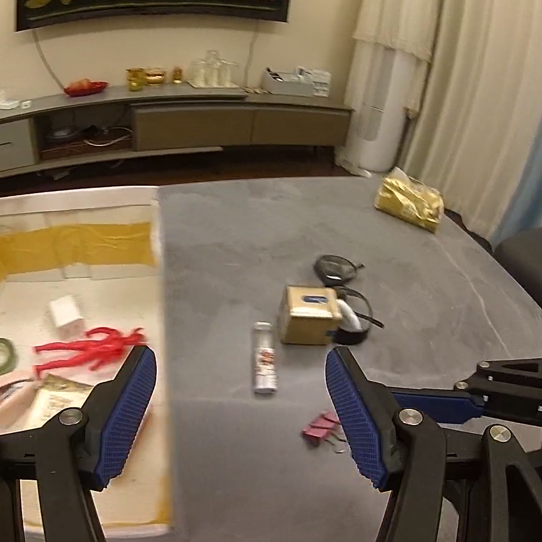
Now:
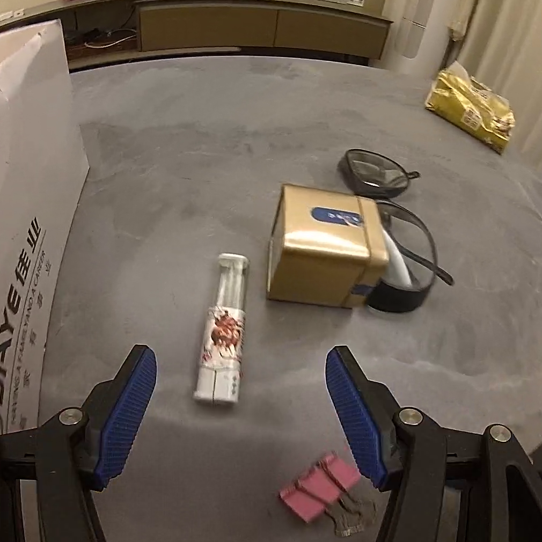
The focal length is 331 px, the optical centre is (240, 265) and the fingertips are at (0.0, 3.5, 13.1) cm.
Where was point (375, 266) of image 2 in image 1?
[336, 321]
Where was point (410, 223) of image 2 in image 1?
[356, 297]
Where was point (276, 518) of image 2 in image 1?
[302, 444]
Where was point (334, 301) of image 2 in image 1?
[317, 341]
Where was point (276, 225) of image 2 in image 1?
[283, 305]
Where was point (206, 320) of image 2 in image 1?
[255, 354]
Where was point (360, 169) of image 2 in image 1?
[326, 266]
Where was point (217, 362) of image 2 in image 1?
[265, 372]
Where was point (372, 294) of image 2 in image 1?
[335, 335]
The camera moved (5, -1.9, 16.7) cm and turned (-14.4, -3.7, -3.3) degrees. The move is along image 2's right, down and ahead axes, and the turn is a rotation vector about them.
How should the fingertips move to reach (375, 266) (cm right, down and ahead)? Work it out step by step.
Match in image 1: (336, 321)
Lens distortion: too large to triangulate
Estimated depth: about 14.5 cm
Right of the camera: about 6.3 cm
Down from the camera: about 0.0 cm
Offset = (right, down, depth) - fingertips = (6.3, 0.0, 14.5) - (0.0, 3.5, 13.1) = (6.3, -3.5, 1.4) cm
Between the fingers? no
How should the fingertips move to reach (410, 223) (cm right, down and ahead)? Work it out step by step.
Match in image 1: (356, 297)
Lens distortion: too large to triangulate
Estimated depth: about 20.3 cm
Right of the camera: about 11.6 cm
Down from the camera: about -2.9 cm
Offset = (right, down, depth) - fingertips = (11.6, -2.9, 20.3) - (0.0, 3.5, 13.1) = (11.6, -6.4, 7.2) cm
Between the fingers? no
